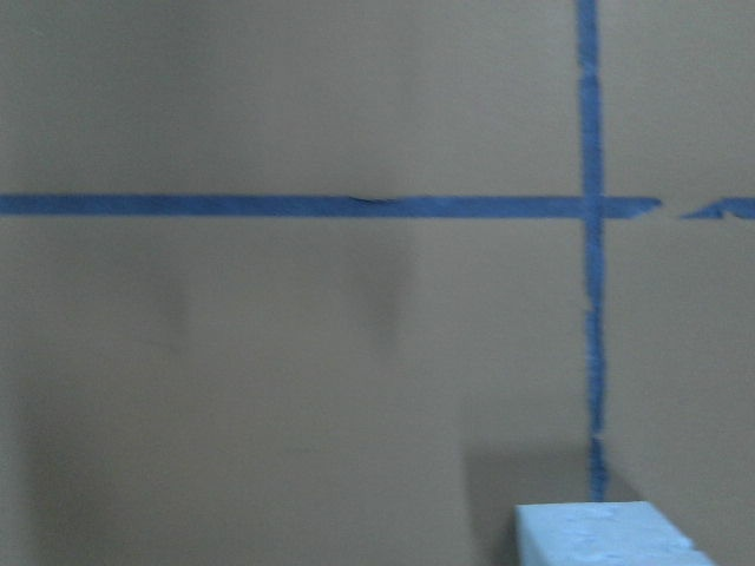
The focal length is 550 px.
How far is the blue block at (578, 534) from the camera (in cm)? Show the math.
Physical size ≈ 6.6 cm
Endpoints: (518, 534), (681, 534)
Size in the image = 681 - 518 = 163 px
Depth = focal length × physical size / size in the image = 550 × 6.6 / 163 = 22.3 cm
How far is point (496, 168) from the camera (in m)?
0.254
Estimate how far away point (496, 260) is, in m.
0.256
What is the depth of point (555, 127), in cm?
25.2
